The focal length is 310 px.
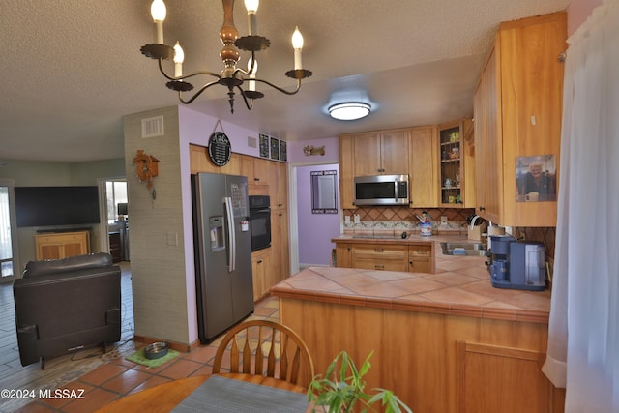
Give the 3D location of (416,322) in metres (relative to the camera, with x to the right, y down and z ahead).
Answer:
(0.54, 0.58, 1.56)

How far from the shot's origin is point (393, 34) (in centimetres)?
158

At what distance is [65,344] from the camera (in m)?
2.72

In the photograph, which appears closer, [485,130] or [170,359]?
[485,130]

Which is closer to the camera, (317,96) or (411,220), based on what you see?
(317,96)

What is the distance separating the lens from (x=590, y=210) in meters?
1.12

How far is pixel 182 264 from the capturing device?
289cm

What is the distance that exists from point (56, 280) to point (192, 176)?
141 centimetres

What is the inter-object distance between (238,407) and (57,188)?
281 inches

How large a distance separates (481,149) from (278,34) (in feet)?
4.66

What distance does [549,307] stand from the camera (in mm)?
1418

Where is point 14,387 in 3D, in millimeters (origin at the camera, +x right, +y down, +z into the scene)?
(-2324, 1427, 2455)

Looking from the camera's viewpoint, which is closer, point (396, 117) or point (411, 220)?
point (396, 117)

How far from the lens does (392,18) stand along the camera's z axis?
1.45 m

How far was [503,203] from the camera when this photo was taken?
151 centimetres

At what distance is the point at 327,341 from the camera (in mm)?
1744

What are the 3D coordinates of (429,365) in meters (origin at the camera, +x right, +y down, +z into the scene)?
(0.60, 0.79, 1.55)

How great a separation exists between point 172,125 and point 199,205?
773 millimetres

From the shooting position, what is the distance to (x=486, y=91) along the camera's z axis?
1786 mm

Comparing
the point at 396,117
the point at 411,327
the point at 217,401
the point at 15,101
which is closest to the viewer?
the point at 217,401

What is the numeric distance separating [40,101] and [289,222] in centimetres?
330

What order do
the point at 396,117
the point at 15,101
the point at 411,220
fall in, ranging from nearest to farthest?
1. the point at 15,101
2. the point at 396,117
3. the point at 411,220

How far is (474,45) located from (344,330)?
67.7 inches
